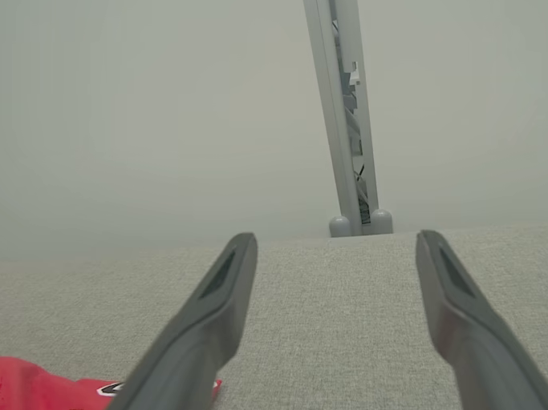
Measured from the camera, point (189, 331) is 79 mm away.
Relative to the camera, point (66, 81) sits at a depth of 709 mm.
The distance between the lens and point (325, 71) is 610 mm.
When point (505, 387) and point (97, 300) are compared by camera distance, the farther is point (97, 300).
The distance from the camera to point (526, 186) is 604 mm.
